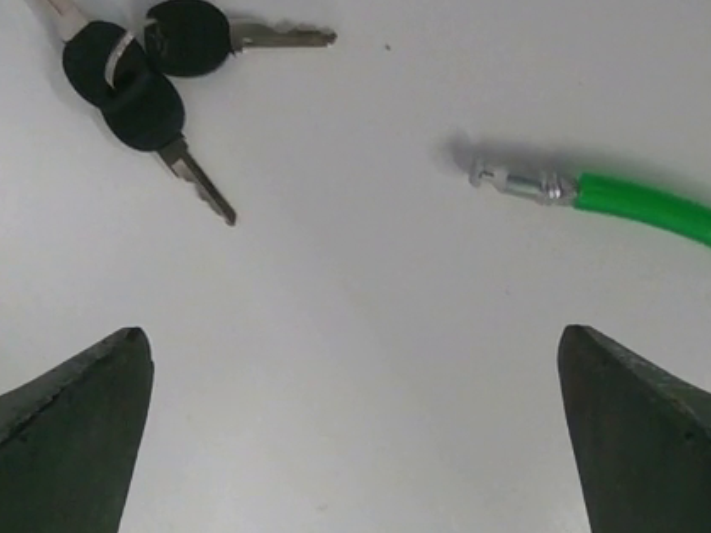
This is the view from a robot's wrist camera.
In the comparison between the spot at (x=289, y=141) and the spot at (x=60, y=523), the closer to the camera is the spot at (x=60, y=523).
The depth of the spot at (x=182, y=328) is 9.2 inches.
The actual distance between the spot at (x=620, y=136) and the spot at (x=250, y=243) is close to 4.7 inches.
